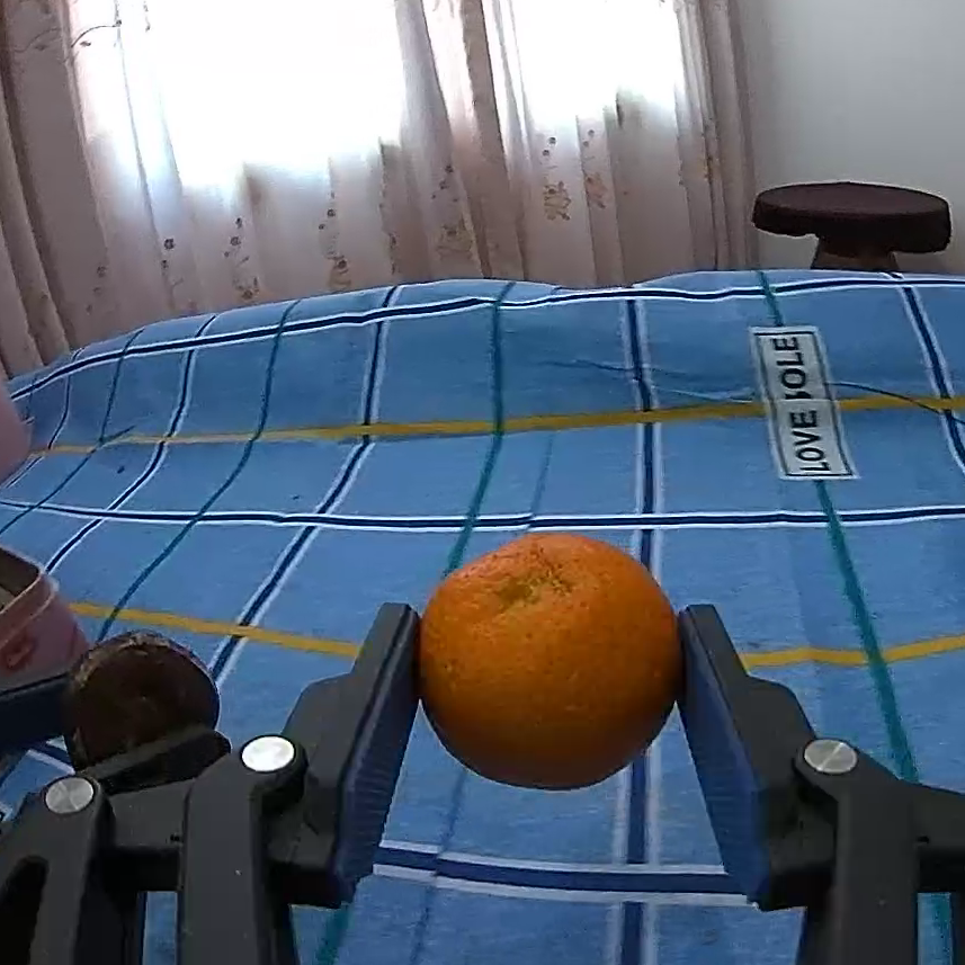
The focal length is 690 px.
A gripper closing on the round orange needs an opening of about 0.044m.
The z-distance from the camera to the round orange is 0.099m.
